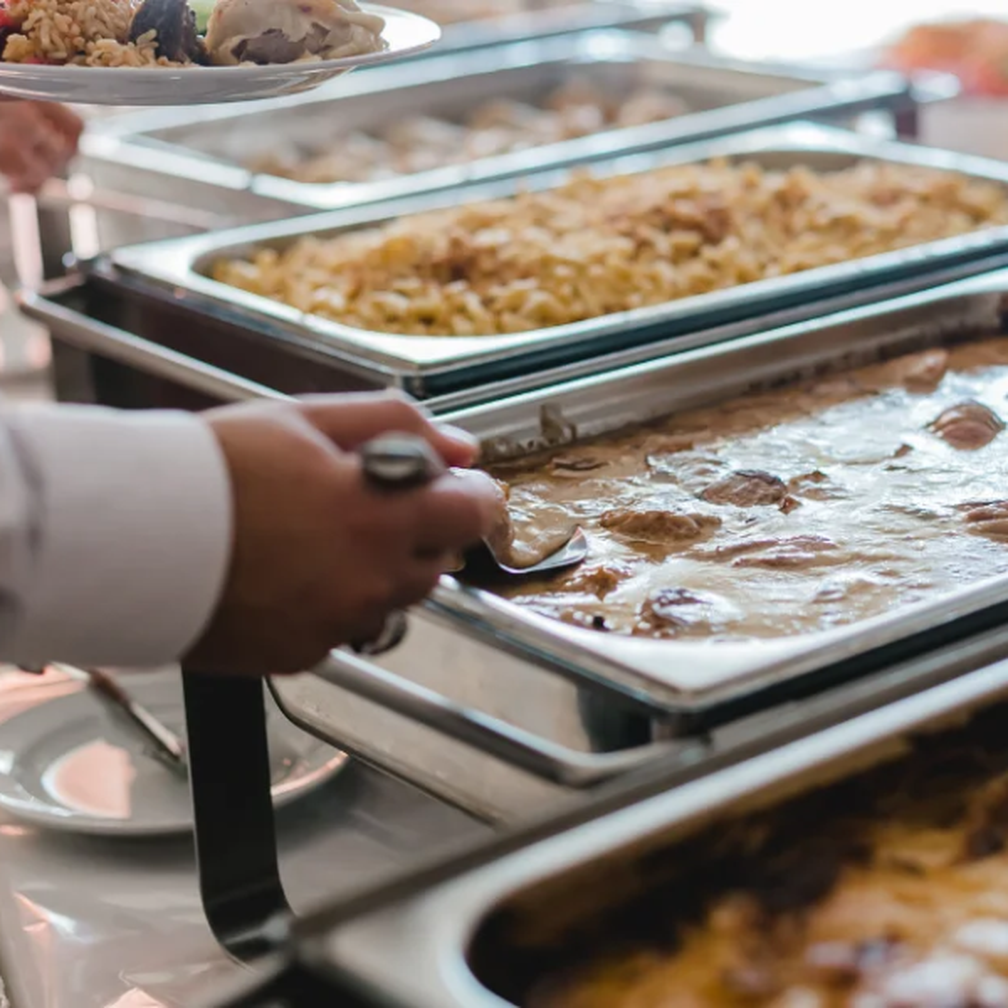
* **the stainless steel chafing dish @ (457,93) camera depth:** 1887 mm
* **the spot at (47,689) compared to the spot at (541,719), nearer:** The spot at (541,719)
* **sensor-to-spot at (879,494) distance:** 1077 mm
* **measured depth of the spot at (829,205):** 1404 mm
